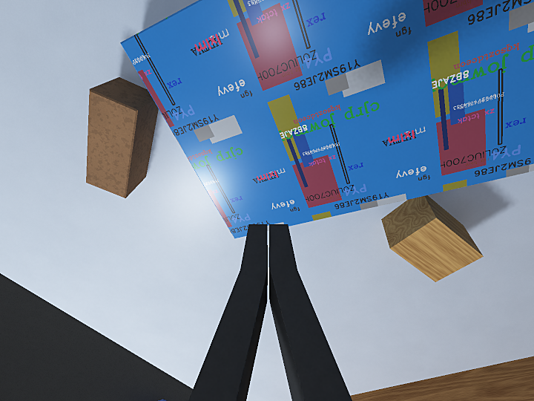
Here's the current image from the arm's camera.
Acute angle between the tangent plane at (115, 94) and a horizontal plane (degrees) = 90
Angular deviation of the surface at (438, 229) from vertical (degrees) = 90
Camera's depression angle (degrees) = 55
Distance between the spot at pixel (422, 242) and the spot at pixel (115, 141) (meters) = 0.211
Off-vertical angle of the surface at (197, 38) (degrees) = 90
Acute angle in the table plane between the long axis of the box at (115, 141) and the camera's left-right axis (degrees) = 68
